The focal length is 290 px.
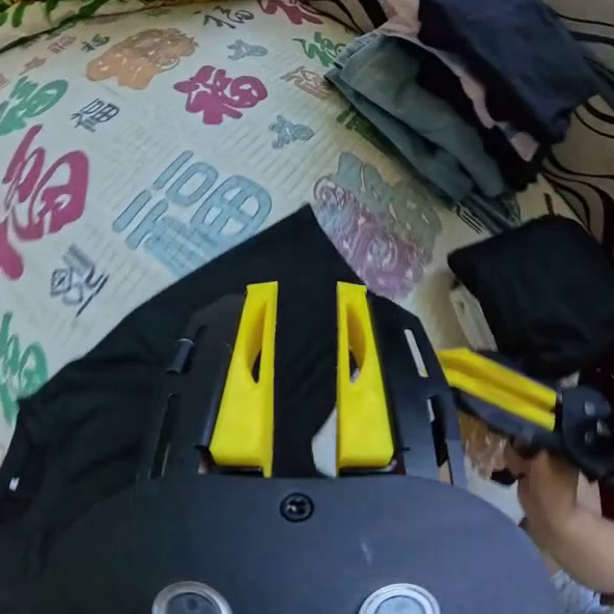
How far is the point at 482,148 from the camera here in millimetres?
321

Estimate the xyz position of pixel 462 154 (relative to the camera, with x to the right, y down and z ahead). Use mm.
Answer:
(211, -202, 325)

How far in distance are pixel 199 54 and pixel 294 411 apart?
546mm

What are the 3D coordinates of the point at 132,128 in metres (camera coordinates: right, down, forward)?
(-0.235, -0.231, 0.298)

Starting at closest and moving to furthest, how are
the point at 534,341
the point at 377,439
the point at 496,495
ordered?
1. the point at 377,439
2. the point at 534,341
3. the point at 496,495

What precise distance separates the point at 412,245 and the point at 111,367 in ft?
1.194

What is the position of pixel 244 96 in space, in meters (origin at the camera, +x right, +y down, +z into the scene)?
(-0.092, -0.298, 0.343)

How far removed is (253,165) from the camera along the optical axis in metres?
0.322

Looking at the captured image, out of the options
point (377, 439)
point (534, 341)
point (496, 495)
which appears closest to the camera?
point (377, 439)

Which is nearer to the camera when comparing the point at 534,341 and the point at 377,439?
the point at 377,439

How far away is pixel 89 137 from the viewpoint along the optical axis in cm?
28.2

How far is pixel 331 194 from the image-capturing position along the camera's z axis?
1.099 ft

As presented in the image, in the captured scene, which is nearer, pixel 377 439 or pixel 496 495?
pixel 377 439

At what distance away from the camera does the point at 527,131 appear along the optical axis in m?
0.239

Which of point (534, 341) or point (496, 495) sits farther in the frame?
point (496, 495)

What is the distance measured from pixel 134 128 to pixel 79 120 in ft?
0.333

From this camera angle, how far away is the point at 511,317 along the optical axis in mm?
253

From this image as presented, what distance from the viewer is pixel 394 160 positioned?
1.217ft

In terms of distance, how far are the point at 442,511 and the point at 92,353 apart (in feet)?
1.017

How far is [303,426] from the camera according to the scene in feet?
0.904

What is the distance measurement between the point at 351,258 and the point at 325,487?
0.943 feet

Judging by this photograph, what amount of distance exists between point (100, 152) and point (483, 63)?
46.5cm

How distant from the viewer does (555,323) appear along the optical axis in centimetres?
24.2
